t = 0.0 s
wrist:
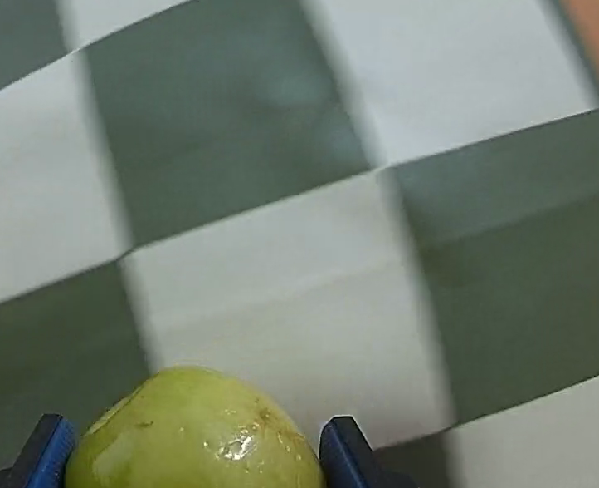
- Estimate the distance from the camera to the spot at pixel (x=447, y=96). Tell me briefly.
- About 5.6 in.
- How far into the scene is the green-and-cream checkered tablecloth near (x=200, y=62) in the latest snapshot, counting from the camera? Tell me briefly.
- Somewhere near 5.9 in.
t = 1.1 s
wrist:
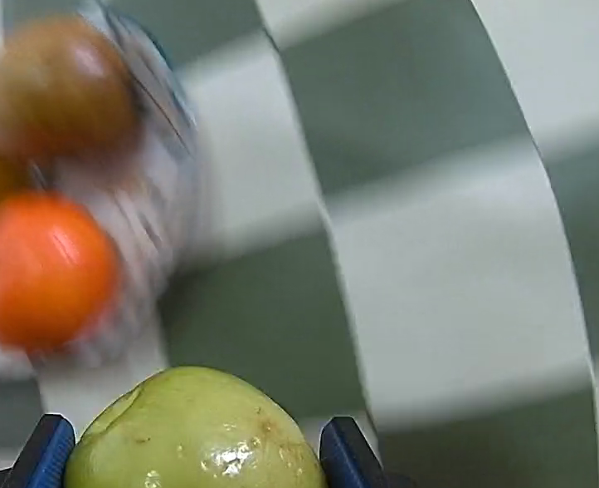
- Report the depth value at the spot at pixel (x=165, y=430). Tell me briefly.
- Estimated at 3.6 in.
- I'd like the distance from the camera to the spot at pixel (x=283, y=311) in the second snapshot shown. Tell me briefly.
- 7.3 in or so.
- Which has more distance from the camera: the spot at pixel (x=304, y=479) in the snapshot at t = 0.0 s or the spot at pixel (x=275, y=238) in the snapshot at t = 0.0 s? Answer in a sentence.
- That's the spot at pixel (x=275, y=238) in the snapshot at t = 0.0 s.
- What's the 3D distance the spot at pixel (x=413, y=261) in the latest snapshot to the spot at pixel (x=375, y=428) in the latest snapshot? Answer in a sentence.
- The distance is about 2.3 in.
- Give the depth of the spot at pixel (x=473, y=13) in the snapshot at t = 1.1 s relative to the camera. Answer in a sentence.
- The spot at pixel (x=473, y=13) in the snapshot at t = 1.1 s sits about 6.7 in away.
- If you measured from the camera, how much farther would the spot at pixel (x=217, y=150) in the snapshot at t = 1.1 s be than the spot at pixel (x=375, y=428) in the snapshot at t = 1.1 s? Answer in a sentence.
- I'd say 1.2 in.
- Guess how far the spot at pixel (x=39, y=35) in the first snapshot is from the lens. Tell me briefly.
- Approximately 6.3 in.
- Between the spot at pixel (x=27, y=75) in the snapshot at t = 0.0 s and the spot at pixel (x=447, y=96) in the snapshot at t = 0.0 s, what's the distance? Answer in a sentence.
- That's roughly 5.6 in.
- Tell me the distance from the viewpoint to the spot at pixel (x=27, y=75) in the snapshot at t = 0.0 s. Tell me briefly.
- Somewhere near 6.2 in.
